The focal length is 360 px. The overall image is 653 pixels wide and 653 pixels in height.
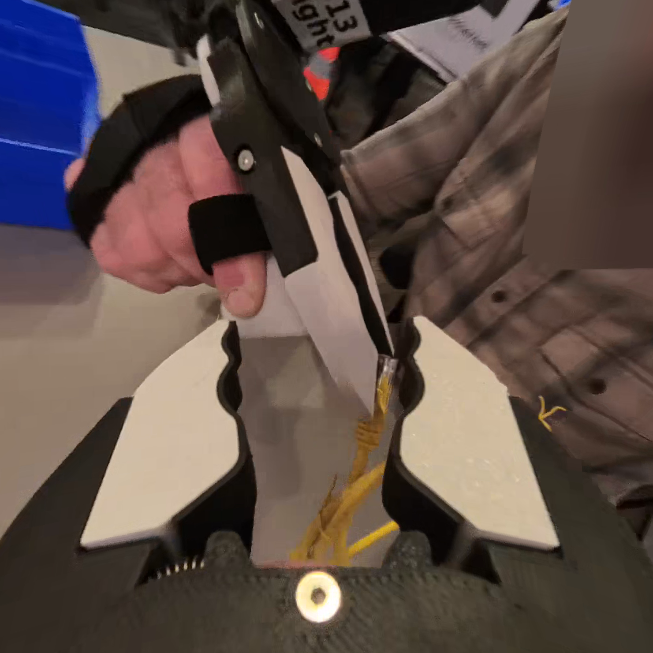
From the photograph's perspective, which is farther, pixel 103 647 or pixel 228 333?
pixel 228 333

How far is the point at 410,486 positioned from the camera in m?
0.07

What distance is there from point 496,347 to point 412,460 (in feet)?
1.08

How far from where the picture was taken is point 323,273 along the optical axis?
0.391 ft

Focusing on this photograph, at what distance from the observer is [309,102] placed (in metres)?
0.16

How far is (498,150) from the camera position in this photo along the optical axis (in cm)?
35.3

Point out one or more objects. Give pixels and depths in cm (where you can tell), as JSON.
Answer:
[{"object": "cord", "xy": [355, 491]}, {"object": "plug", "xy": [386, 370], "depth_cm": 14.1}]

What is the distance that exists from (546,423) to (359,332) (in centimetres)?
29.3

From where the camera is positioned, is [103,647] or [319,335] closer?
[103,647]

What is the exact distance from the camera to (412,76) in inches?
27.71

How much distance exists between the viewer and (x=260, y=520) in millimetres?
305

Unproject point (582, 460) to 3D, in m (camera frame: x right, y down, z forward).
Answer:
(0.239, 0.127, 0.327)

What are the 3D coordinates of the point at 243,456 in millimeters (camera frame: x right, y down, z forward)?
(-17, 27, 72)

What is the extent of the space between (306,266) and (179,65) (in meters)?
0.68

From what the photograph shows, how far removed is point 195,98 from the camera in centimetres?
13.7

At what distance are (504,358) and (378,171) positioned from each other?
0.800ft

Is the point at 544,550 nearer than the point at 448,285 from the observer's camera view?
Yes

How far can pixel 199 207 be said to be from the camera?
124 mm
